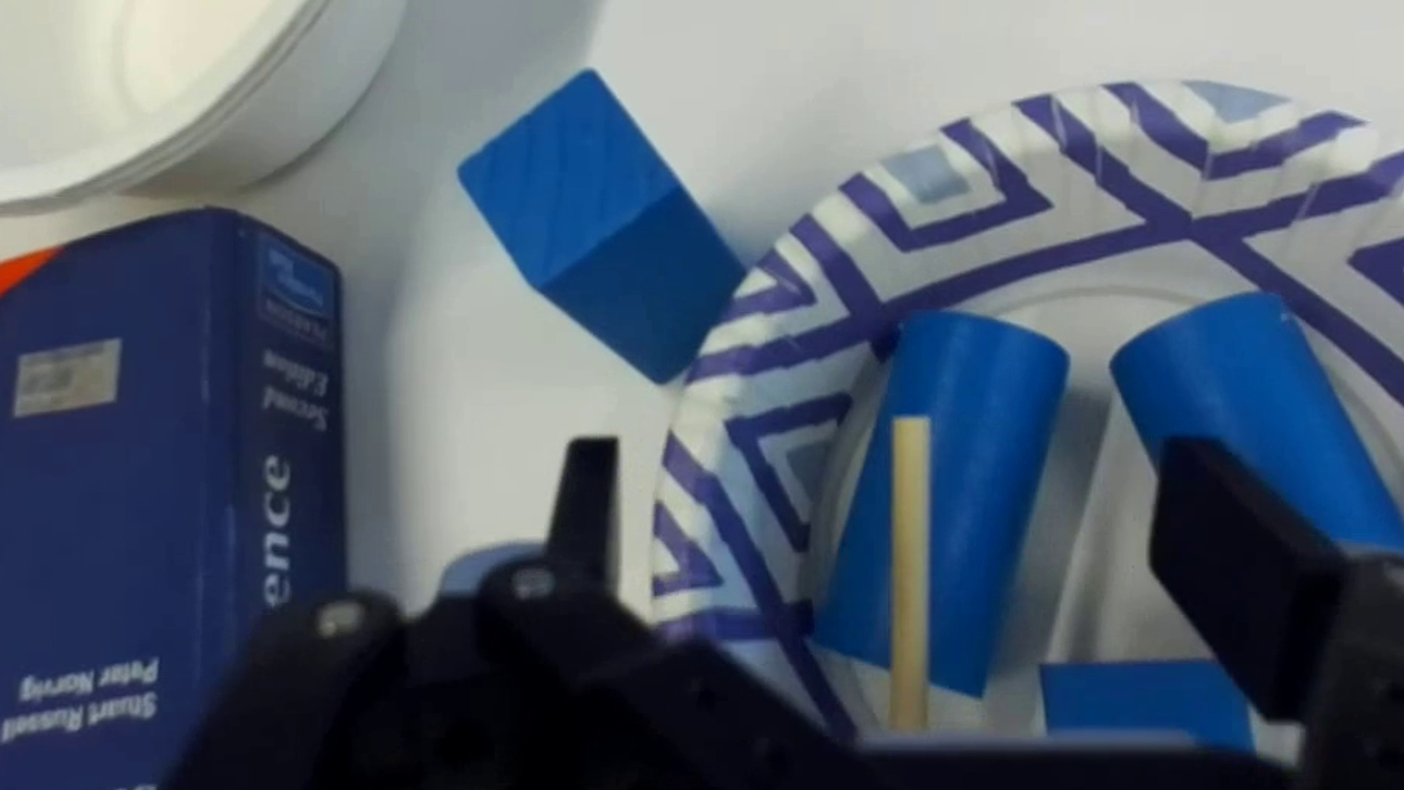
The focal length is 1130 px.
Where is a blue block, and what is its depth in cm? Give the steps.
Location: (598, 205)
Endpoints: (537, 292), (680, 183)
Apparent size = sqrt((680 - 537)^2 + (292 - 183)^2) = 180 px
Actual size ≈ 2.8 cm
Depth = focal length * actual size / apparent size = 1130 * 2.8 / 180 = 17.6 cm
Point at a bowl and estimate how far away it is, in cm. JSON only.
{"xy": [1158, 132], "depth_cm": 17.1}
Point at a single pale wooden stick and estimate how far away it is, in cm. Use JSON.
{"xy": [911, 572], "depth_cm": 14.4}
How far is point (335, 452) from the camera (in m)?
0.242
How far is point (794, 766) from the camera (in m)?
0.084
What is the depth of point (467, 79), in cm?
26.7
